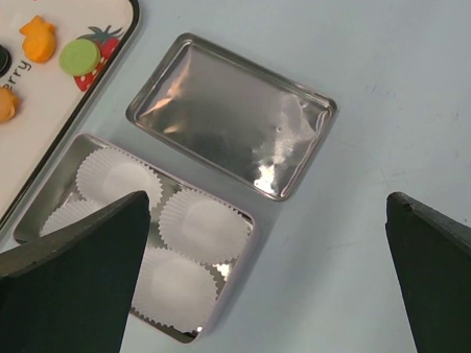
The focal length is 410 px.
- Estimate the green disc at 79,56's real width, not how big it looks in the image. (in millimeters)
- 45 mm
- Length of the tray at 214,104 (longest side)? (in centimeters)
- Approximately 19.3 cm.
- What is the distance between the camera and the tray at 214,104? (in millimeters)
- That's 426 mm.
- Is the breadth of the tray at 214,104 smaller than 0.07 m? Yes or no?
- no
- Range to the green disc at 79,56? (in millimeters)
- I'd estimate 448 mm.
